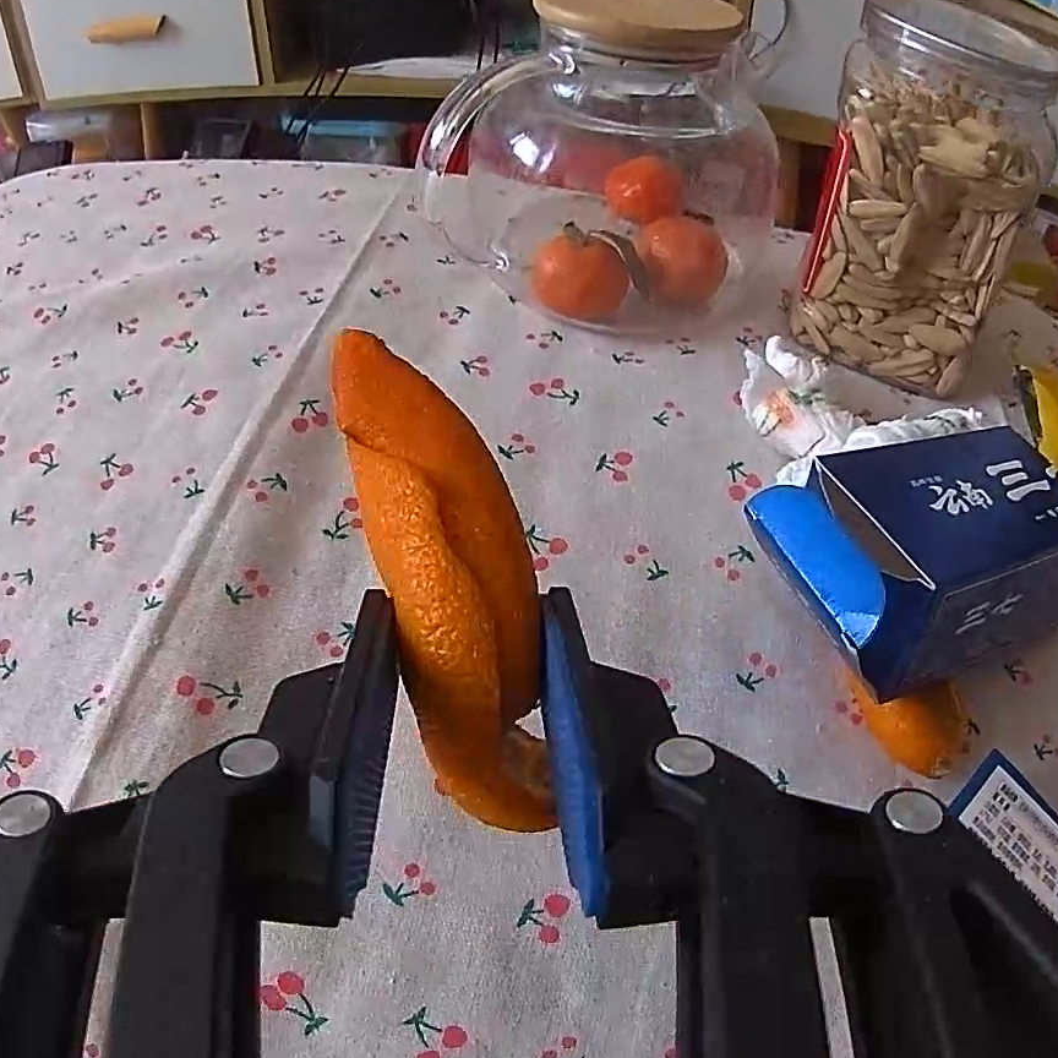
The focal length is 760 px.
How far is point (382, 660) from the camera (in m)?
0.10
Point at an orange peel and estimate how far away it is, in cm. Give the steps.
Location: (437, 512)
Edges: (388, 594), (529, 558)
Size in pixels = √((529 − 388)² + (594 − 558)²) = 146 px
Real size ≈ 2.2 cm
Depth = focal length × real size / size in pixels = 760 × 2.2 / 146 = 11.5 cm
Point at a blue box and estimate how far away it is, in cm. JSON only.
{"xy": [934, 557], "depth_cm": 16.1}
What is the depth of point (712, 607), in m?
0.22
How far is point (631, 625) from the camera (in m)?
0.22
